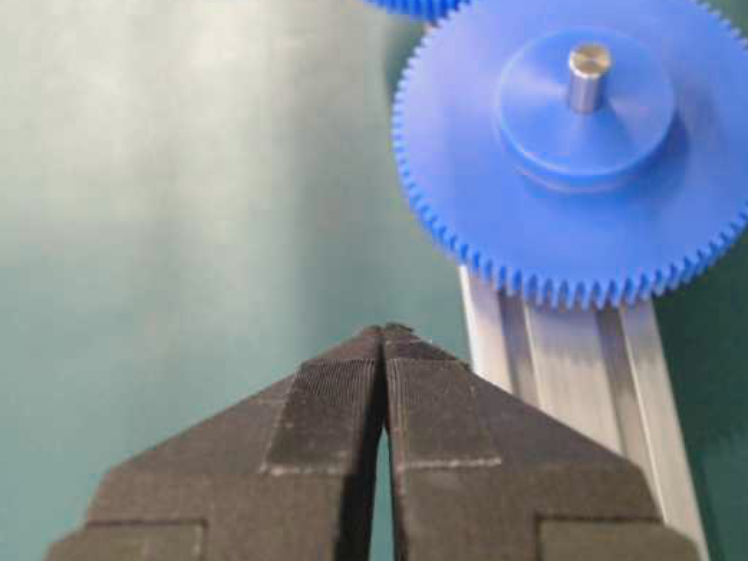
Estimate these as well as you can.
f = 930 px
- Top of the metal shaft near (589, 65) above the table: 8.1 cm.
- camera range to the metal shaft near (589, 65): 26.8 cm.
